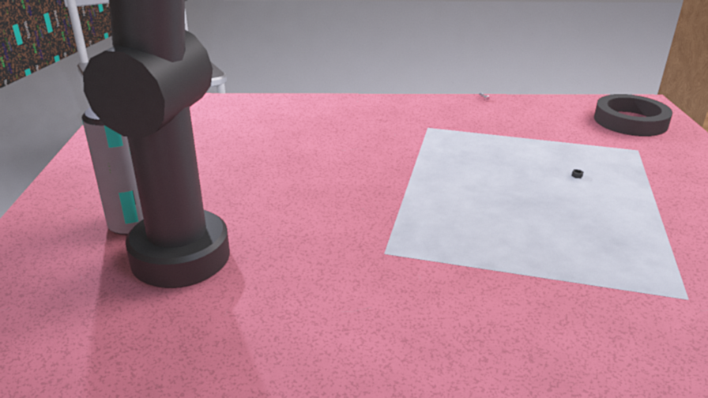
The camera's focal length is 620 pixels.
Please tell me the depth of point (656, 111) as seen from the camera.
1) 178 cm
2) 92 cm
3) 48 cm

2

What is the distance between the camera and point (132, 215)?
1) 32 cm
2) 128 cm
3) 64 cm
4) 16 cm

3

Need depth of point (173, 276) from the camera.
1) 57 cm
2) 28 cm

1

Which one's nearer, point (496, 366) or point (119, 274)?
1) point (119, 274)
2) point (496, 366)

2

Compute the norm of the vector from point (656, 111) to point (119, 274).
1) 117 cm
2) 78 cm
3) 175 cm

2

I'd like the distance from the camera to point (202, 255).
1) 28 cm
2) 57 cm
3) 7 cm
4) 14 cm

2

